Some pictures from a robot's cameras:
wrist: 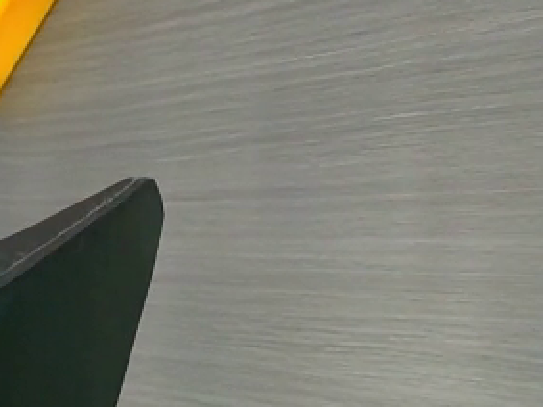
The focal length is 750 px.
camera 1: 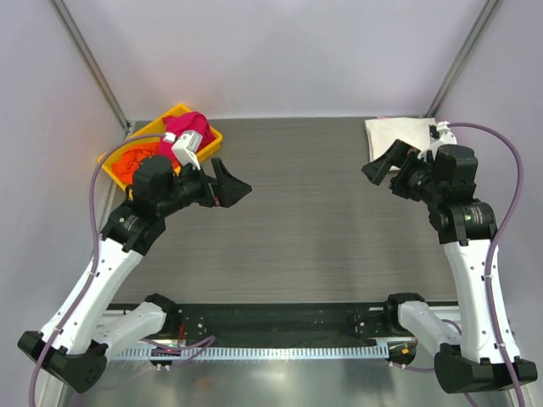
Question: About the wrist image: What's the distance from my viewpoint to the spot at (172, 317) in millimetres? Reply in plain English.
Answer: The distance from the camera to the spot at (172, 317) is 630mm.

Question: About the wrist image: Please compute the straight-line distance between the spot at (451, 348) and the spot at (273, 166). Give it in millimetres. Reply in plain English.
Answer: distance from the spot at (451, 348) to the spot at (273, 166) is roughly 188mm

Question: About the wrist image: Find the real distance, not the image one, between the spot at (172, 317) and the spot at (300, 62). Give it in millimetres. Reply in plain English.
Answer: Between the spot at (172, 317) and the spot at (300, 62), the distance is 230mm.

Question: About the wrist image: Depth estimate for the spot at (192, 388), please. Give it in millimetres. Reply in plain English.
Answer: The spot at (192, 388) is at a depth of 612mm.

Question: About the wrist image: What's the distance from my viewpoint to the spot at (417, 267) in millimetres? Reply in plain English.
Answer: The z-distance from the camera to the spot at (417, 267) is 487mm.

